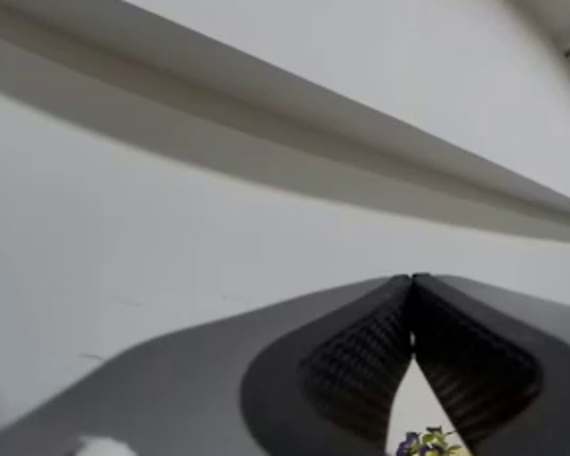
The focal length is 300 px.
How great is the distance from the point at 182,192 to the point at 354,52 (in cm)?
43.7

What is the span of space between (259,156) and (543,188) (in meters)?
1.005

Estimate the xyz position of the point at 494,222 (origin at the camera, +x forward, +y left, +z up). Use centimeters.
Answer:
(89.0, -71.8, -1.9)

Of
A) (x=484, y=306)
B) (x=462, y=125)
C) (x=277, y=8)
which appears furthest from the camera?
(x=462, y=125)

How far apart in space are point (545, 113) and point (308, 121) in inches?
46.81

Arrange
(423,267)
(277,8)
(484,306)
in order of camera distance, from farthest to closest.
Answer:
(423,267) → (277,8) → (484,306)

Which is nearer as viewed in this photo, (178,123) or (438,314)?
(438,314)

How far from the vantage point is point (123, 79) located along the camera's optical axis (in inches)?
21.27

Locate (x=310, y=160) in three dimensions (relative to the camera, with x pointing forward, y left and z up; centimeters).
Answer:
(66.8, -5.3, 14.8)

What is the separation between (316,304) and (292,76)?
47.9 centimetres

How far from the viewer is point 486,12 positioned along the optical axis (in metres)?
0.884

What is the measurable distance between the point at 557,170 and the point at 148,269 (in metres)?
1.380

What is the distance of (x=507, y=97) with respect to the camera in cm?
79.3

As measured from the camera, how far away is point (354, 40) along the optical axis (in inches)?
21.32

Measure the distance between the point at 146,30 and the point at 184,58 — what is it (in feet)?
0.268

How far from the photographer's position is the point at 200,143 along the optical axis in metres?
0.588

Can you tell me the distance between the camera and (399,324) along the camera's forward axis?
0.107m

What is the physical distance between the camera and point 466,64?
2.352 ft

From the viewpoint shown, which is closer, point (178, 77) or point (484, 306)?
point (484, 306)

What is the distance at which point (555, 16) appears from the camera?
1.198m

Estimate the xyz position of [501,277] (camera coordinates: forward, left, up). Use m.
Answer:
(0.862, -0.708, -0.216)

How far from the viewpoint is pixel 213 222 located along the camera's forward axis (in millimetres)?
584

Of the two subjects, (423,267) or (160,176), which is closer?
(160,176)
